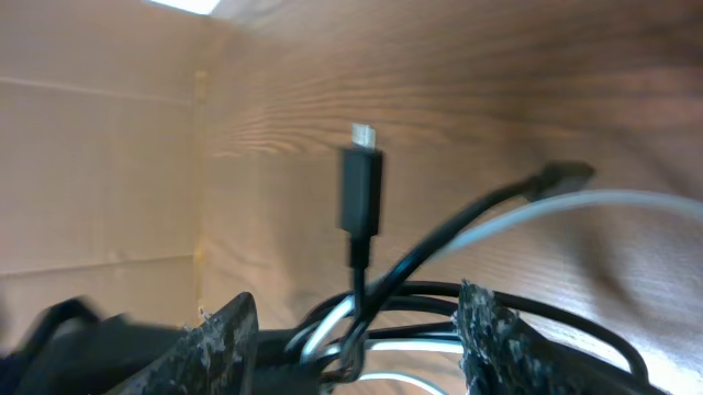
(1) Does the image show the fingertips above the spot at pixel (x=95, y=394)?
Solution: yep
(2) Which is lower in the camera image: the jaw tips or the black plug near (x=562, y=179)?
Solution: the jaw tips
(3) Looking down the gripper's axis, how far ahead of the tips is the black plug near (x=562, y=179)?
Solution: around 5.2 inches
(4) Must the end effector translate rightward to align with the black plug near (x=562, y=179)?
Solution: yep
